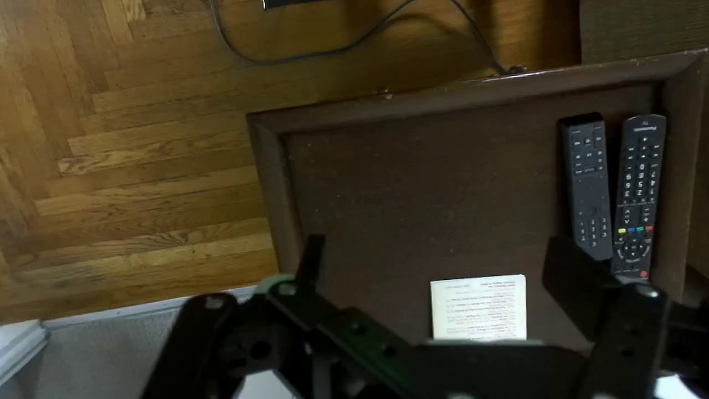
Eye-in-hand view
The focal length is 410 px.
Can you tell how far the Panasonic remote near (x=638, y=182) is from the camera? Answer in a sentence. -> The depth is 47.3 cm.
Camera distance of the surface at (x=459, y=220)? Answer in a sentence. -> The depth is 51.5 cm.
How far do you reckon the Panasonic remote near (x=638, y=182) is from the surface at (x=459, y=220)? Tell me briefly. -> Just about 20.7 cm.
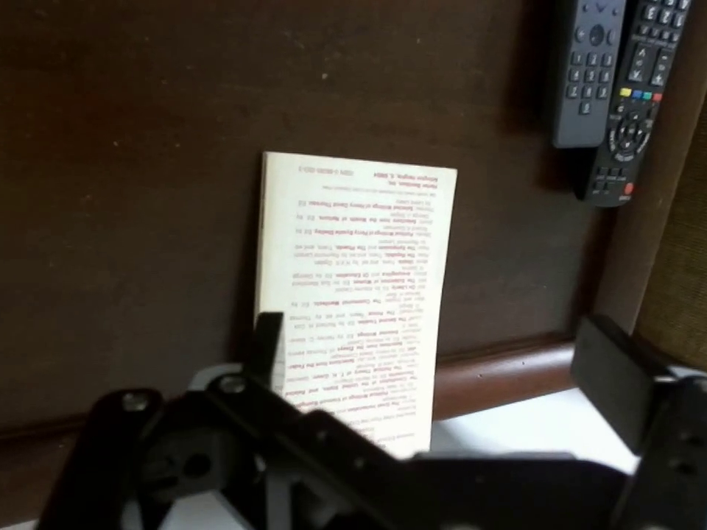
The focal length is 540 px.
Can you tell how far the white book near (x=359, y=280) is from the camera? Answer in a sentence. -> The depth is 32.0 cm.
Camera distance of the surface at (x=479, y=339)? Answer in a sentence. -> The depth is 41.5 cm.
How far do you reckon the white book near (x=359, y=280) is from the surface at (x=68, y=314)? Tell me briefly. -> Just about 15.7 cm.
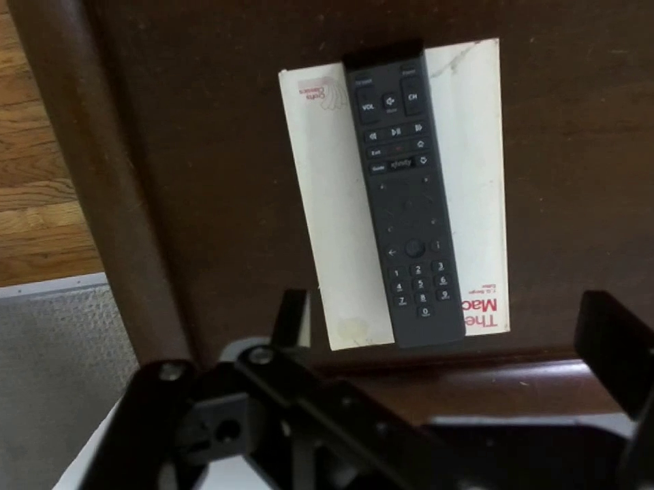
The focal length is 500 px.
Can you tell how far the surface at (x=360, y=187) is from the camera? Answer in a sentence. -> The depth is 31.4 cm.
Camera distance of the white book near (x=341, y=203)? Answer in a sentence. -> The depth is 32.0 cm.
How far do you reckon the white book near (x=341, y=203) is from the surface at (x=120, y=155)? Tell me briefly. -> Just about 14.0 cm.
